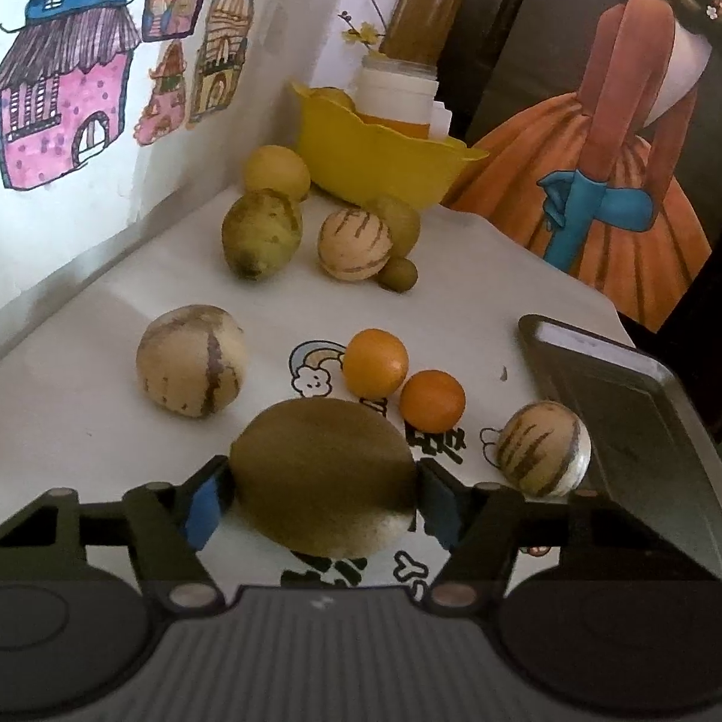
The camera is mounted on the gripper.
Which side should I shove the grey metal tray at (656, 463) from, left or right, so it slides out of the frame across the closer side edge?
Left.
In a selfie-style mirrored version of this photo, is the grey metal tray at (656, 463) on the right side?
No.
